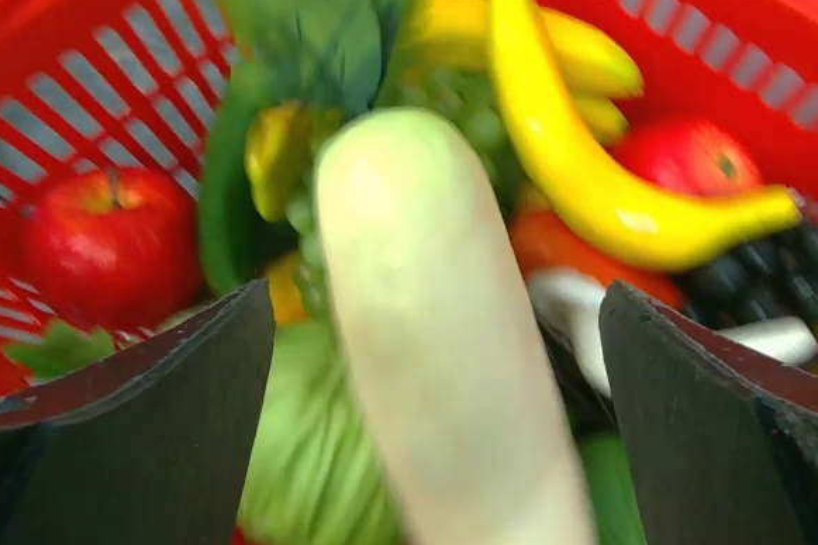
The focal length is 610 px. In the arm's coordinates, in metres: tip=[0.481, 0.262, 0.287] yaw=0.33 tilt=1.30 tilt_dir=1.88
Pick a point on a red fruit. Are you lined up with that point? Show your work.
Red fruit: at (680, 154)
Going straight down, the gripper lands at: (430, 332)
Gap right in the image: about 0.113 m
Gap up in the image: about 0.093 m
Image right, in the arm's axes = (cos(yaw), sin(yaw)) = (cos(0.33), sin(0.33)) = (0.946, 0.324)
Image up, in the arm's axes = (-sin(yaw), cos(yaw)) = (-0.324, 0.946)
Move = gap right * image right + gap up * image up = 0.113 * (0.946, 0.324) + 0.093 * (-0.324, 0.946) = (0.077, 0.125) m
Target = tip + move = (0.481, 0.262) + (0.077, 0.125) = (0.558, 0.387) m
Length of the move = sqrt(0.077^2 + 0.125^2) = 0.147 m
Lined up (within 0.02 m)? 0.147 >= 0.02, so no
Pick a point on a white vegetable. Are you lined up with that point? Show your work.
White vegetable: at (452, 379)
Going straight down, the gripper lands at: (430, 332)
Gap right in the image: about 0.007 m
Gap up in the image: about -0.014 m
Image right, in the arm's axes = (cos(yaw), sin(yaw)) = (cos(0.33), sin(0.33)) = (0.946, 0.324)
Image up, in the arm's axes = (-sin(yaw), cos(yaw)) = (-0.324, 0.946)
Move = gap right * image right + gap up * image up = 0.007 * (0.946, 0.324) + (-0.014) * (-0.324, 0.946) = (0.011, -0.011) m
Target = tip + move = (0.481, 0.262) + (0.011, -0.011) = (0.492, 0.251) m
Length of the move = sqrt(0.011^2 + (-0.011)^2) = 0.016 m
Lined up (within 0.02 m)? 0.016 < 0.02, so yes
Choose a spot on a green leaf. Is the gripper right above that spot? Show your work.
Green leaf: at (66, 351)
Going straight down, the gripper lands at: (430, 332)
Gap right in the image: about -0.132 m
Gap up in the image: about 0.002 m
Image right, in the arm's axes = (cos(yaw), sin(yaw)) = (cos(0.33), sin(0.33)) = (0.946, 0.324)
Image up, in the arm's axes = (-sin(yaw), cos(yaw)) = (-0.324, 0.946)
Move = gap right * image right + gap up * image up = -0.132 * (0.946, 0.324) + 0.002 * (-0.324, 0.946) = (-0.126, -0.041) m
Target = tip + move = (0.481, 0.262) + (-0.126, -0.041) = (0.355, 0.221) m
Length of the move = sqrt((-0.126)^2 + (-0.041)^2) = 0.133 m
Lined up (within 0.02 m)? 0.133 >= 0.02, so no
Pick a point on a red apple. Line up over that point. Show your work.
Red apple: at (111, 221)
Going straight down, the gripper lands at: (430, 332)
Gap right in the image: about -0.135 m
Gap up in the image: about 0.061 m
Image right, in the arm's axes = (cos(yaw), sin(yaw)) = (cos(0.33), sin(0.33)) = (0.946, 0.324)
Image up, in the arm's axes = (-sin(yaw), cos(yaw)) = (-0.324, 0.946)
Move = gap right * image right + gap up * image up = -0.135 * (0.946, 0.324) + 0.061 * (-0.324, 0.946) = (-0.147, 0.014) m
Target = tip + move = (0.481, 0.262) + (-0.147, 0.014) = (0.334, 0.276) m
Length of the move = sqrt((-0.147)^2 + 0.014^2) = 0.148 m
Lined up to begin with (within 0.02 m)? 0.148 >= 0.02, so no
